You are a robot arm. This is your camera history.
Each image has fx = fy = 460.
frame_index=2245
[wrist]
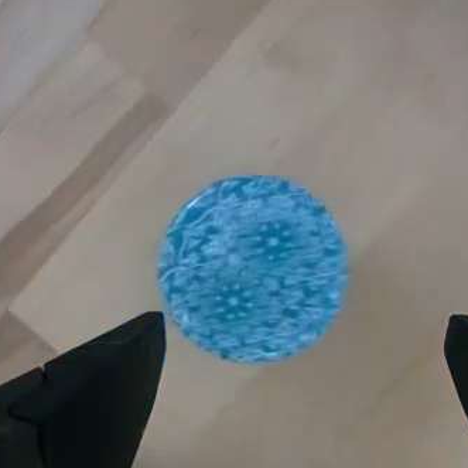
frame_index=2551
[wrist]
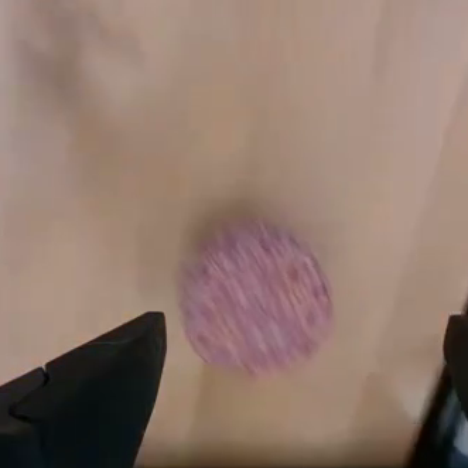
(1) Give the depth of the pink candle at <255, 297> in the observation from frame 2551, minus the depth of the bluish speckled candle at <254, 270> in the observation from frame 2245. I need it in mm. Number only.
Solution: 36
